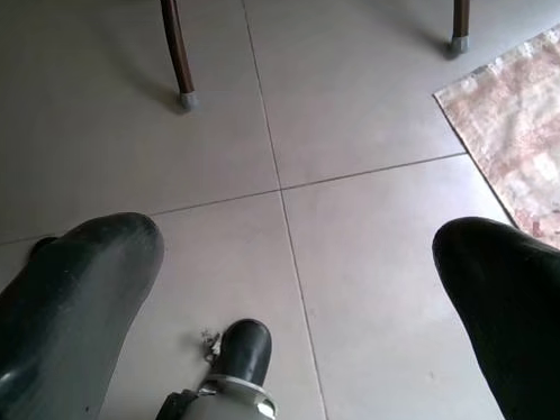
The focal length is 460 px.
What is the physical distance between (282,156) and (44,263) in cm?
62.6

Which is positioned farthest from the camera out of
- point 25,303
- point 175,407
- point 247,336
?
point 247,336

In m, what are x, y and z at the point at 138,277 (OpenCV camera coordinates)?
(-0.029, 0.014, 0.093)

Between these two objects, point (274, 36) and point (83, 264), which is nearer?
point (83, 264)

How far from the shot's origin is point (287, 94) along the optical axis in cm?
69.9

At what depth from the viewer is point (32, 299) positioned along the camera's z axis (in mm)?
62

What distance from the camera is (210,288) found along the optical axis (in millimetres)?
666

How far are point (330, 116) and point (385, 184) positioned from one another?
133 millimetres

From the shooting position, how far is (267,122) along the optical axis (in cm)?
69.5

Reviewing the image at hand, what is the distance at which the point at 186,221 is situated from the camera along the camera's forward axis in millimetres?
682

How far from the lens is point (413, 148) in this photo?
68.0cm

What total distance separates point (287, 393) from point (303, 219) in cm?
24.4

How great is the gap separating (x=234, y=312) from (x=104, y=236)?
0.600 meters

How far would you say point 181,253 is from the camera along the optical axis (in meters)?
0.676

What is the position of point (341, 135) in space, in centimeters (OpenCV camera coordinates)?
(9.3, -11.3, 68.6)

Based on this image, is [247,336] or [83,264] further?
[247,336]

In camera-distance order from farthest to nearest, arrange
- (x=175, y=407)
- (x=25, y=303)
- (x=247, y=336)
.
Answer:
(x=247, y=336), (x=175, y=407), (x=25, y=303)

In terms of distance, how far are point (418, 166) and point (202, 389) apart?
0.473 m

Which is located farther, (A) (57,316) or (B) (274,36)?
(B) (274,36)

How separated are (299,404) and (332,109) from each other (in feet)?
1.408

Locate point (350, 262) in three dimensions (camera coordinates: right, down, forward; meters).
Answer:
(0.101, 0.075, 0.662)

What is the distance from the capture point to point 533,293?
0.235 ft

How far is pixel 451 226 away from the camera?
0.104 meters
